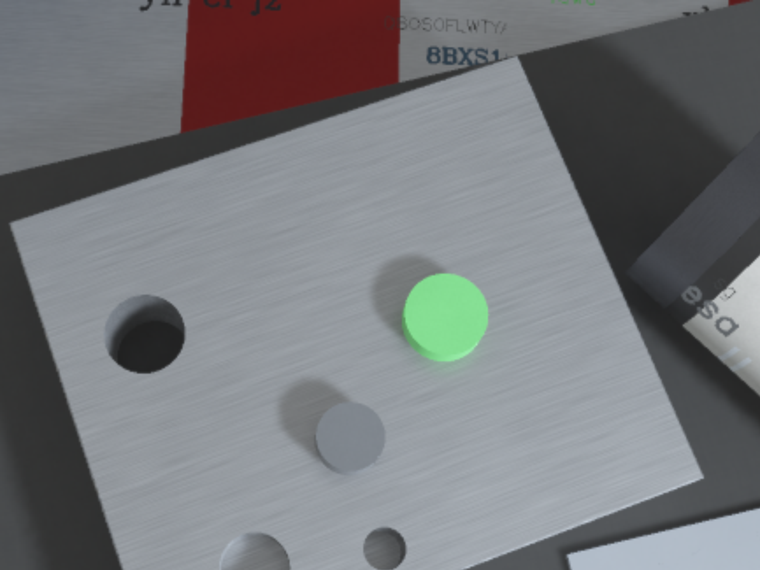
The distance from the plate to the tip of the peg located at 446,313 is 8 millimeters.
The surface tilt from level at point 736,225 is 25 deg.
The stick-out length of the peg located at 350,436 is 9 millimeters.
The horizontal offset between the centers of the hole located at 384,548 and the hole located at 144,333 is 86 millimeters.
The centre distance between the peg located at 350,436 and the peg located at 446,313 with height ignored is 42 millimeters.
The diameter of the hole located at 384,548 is 11 millimeters.
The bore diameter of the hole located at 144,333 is 22 millimeters.
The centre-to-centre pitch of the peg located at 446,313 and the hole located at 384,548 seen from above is 64 millimeters.
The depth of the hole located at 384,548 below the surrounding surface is 15 millimeters.
